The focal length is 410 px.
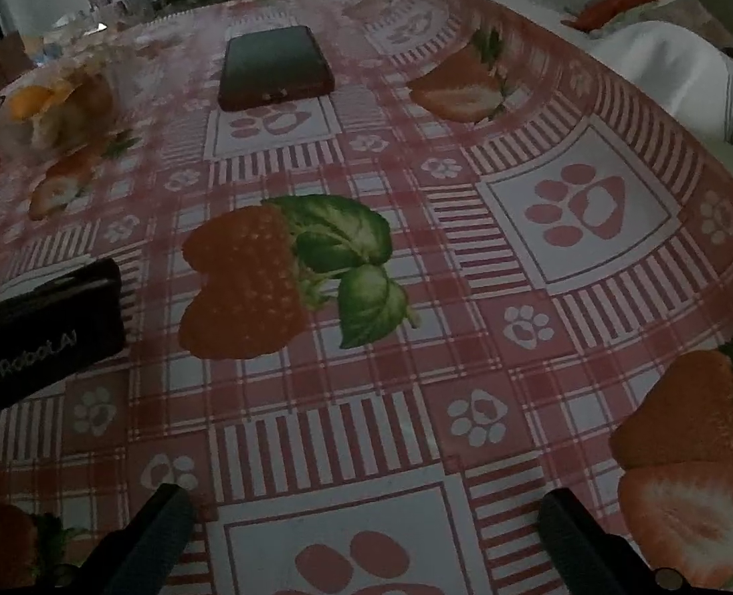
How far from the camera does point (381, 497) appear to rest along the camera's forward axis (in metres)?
0.10

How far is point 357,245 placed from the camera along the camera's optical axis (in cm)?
16.1

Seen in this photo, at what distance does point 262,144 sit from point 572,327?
175 millimetres

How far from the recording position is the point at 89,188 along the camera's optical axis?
0.20 m

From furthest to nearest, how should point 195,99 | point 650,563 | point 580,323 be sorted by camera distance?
point 195,99 > point 580,323 > point 650,563

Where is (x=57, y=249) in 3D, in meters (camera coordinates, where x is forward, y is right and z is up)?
(0.166, -0.154, 0.032)

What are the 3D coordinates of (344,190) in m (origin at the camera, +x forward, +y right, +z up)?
(0.182, -0.010, 0.049)

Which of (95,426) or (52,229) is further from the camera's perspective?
(52,229)

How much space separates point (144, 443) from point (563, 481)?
0.13 meters

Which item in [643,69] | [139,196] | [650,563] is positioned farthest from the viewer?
[643,69]

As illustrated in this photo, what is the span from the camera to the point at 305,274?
0.498ft

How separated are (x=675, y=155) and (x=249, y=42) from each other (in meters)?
0.33

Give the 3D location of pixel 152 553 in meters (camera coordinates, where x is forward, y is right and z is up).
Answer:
(0.072, -0.050, -0.057)

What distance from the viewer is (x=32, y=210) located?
0.19 metres

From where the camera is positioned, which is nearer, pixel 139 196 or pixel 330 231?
pixel 330 231

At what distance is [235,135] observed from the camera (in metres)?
0.22

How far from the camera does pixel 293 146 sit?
207 mm

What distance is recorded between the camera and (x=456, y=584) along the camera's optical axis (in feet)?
0.29

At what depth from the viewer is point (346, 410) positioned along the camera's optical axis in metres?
0.12

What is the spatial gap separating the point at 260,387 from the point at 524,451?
0.278ft

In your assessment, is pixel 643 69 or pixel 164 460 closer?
pixel 164 460

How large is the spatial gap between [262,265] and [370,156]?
0.275 ft

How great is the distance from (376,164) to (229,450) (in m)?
0.14
